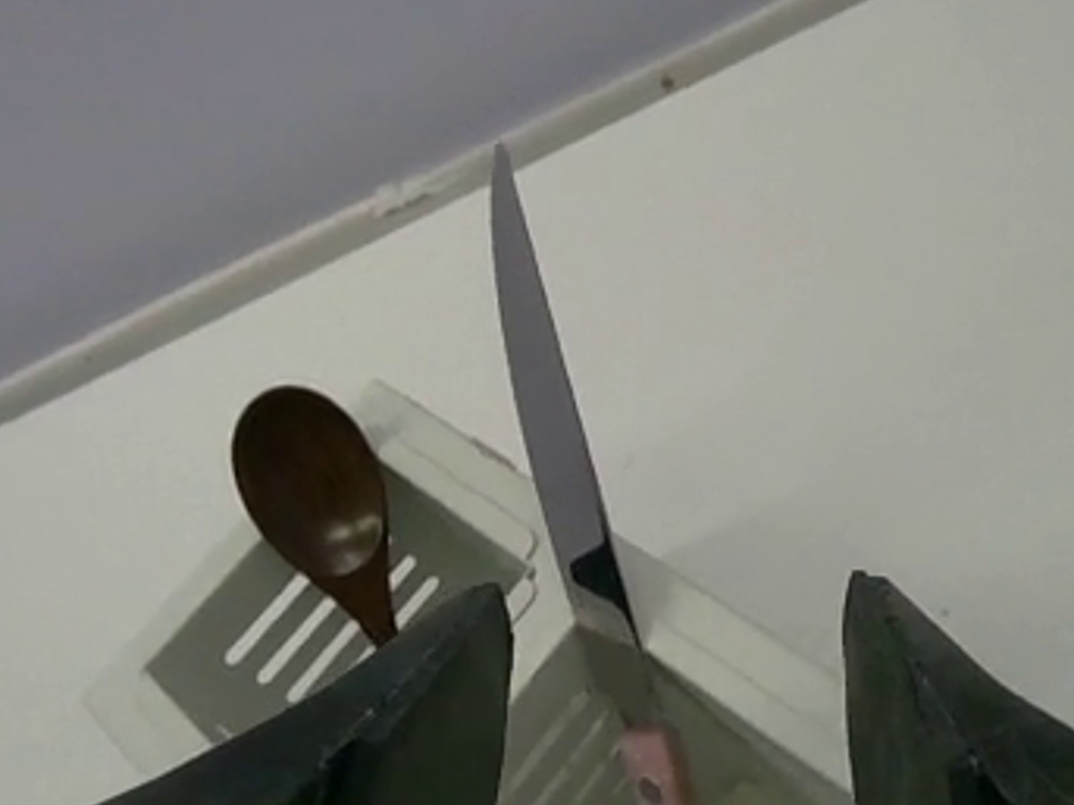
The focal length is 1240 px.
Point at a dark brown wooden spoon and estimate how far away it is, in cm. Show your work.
Position in the image: (305, 462)
Endpoints: (273, 546), (382, 484)
Size in the image = √((382 − 273)² + (546 − 484)²) = 125 px
True size ≈ 3.0 cm
Depth = focal length × true size ÷ size in the image = 1240 × 3.0 ÷ 125 = 29.8 cm
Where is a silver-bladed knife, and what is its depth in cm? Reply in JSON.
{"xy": [546, 411], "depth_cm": 24.1}
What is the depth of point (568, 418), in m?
0.24
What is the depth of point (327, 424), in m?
0.29
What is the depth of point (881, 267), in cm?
45.1
